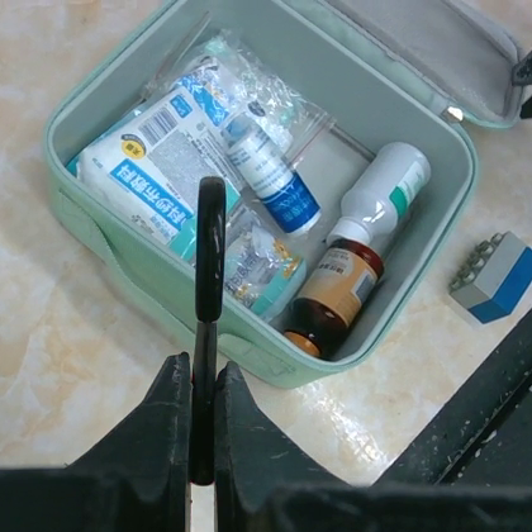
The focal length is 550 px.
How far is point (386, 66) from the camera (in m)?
0.403
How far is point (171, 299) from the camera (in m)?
0.372
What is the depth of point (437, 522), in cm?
3.2
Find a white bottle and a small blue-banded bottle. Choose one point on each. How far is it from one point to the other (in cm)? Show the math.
White bottle: pixel (376, 202), depth ≈ 41.0 cm
Small blue-banded bottle: pixel (257, 158), depth ≈ 39.8 cm
Offset in the image plane ≈ 9.5 cm
Depth offset = 41.0 − 39.8 = 1.2 cm
Straight-line distance = √(offset in the image plane² + depth offset²) = √(9.5² + 1.2²) = 9.6 cm
